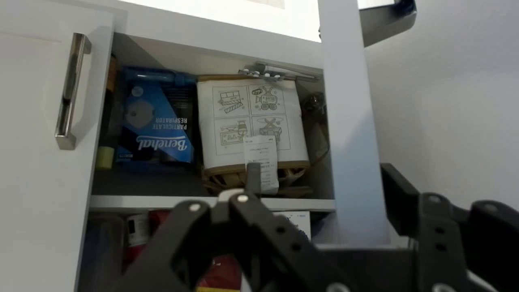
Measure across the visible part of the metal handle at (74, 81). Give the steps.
True size ≈ 14.8 cm
Opposite edges: (63, 149), (82, 34)
Size in pixels = √((82 − 63)² + (149 − 34)²) = 117 px
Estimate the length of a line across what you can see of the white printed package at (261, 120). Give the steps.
True size ≈ 18.1 cm
Opposite edges: (200, 125), (301, 117)
Size in pixels = √((301 − 200)² + (125 − 117)²) = 101 px
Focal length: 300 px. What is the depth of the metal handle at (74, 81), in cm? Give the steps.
Depth = focal length × true size / size in pixels = 300 × 14.8 / 117 = 37.9 cm
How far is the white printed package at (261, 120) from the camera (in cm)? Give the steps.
Depth = focal length × true size / size in pixels = 300 × 18.1 / 101 = 53.8 cm
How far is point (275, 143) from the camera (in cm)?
50.2
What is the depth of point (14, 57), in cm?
36.8
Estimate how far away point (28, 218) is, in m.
0.33
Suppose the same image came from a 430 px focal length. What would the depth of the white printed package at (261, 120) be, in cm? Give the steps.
Depth = focal length × true size / size in pixels = 430 × 18.1 / 101 = 77.1 cm
